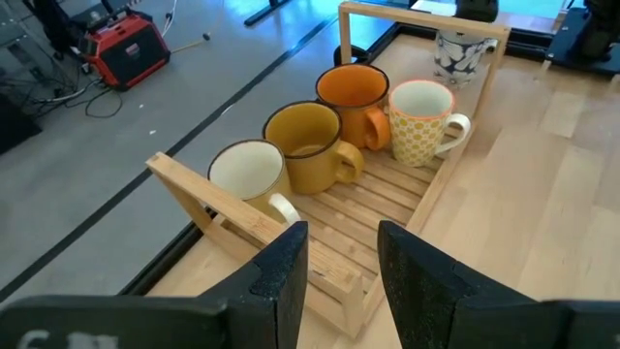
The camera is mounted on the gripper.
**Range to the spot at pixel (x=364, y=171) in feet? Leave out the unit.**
1.6

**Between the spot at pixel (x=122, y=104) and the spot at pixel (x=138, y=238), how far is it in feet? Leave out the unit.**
4.2

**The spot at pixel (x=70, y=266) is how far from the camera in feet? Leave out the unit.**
4.9

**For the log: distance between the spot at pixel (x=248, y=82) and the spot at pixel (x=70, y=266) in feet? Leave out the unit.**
5.1

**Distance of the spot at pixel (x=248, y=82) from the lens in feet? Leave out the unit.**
7.6

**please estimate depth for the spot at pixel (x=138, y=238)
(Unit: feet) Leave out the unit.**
5.1

